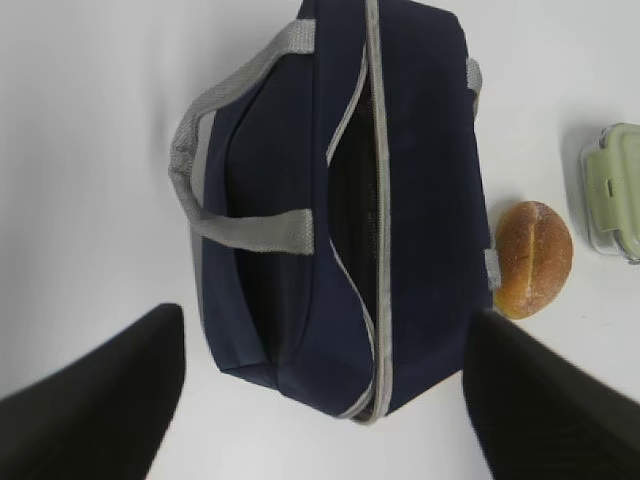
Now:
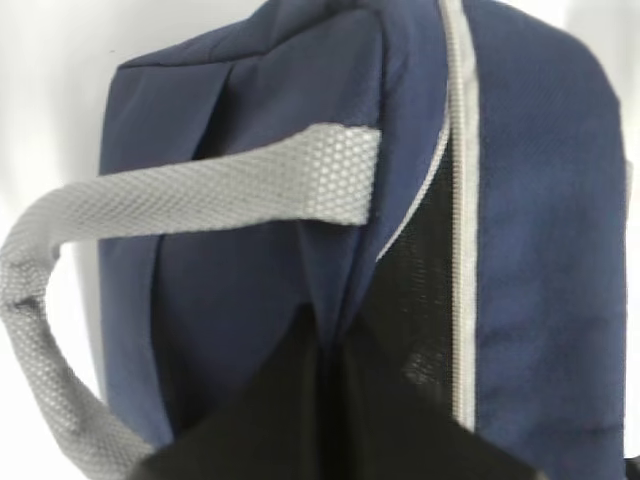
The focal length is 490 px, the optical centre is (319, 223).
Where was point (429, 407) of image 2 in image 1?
on the gripper
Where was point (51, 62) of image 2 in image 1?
[205, 80]
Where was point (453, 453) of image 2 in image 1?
on the gripper
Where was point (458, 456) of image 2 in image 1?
on the gripper
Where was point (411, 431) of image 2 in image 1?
on the gripper
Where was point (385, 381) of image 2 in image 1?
on the gripper
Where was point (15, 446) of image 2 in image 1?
[138, 311]
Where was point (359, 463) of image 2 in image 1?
on the gripper
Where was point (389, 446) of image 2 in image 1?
on the gripper
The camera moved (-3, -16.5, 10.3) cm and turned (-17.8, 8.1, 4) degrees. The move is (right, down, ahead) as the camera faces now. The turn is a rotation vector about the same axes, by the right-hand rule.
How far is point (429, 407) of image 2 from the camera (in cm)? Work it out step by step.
Match in image 1: it moves with the camera, so can't triangulate
Depth by eye ~ 7.5 cm
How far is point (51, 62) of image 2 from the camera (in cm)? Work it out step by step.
Match in image 1: (205, 80)
Lens distortion: small
With the camera's turn undone = (205, 80) rotated by (17.8, -8.1, -4) degrees = (85, -108)
Shift in y = -108 - 62 = -170 px
Pixels from centre = -108 - 223 = -331 px
Depth = (focal length * move down - pixels from centre * move ahead) / shift = (490 * (-16.5) - (-331) * 10.3) / (-170) = (-8085 - (-3409.3)) / (-170) = -4675.7 / (-170) = 27.5 cm
